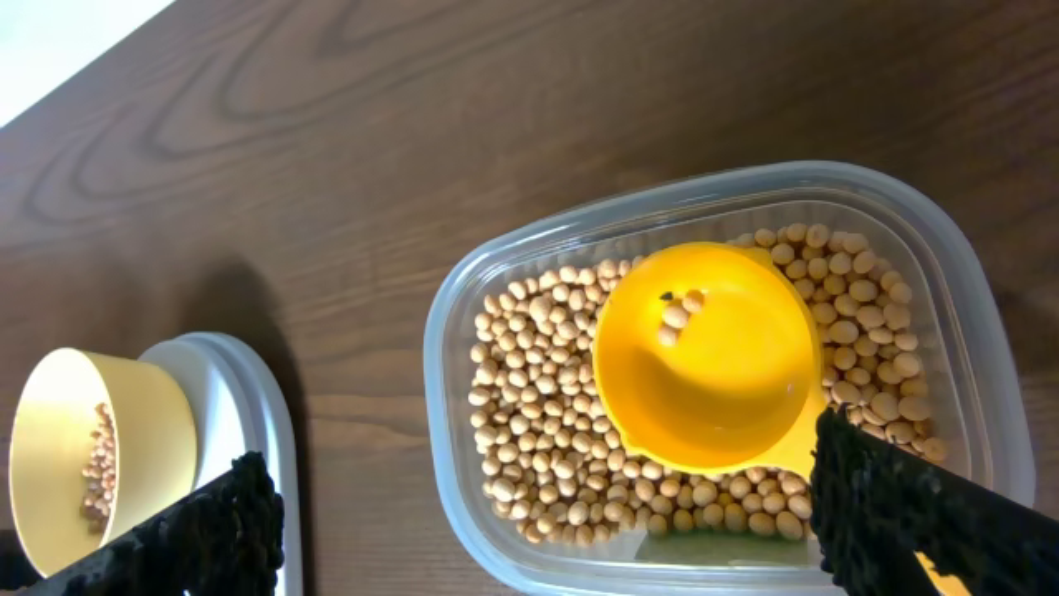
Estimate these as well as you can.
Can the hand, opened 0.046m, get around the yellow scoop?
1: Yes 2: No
2
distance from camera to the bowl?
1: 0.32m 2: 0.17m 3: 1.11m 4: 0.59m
1
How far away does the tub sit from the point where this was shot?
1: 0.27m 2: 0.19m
2
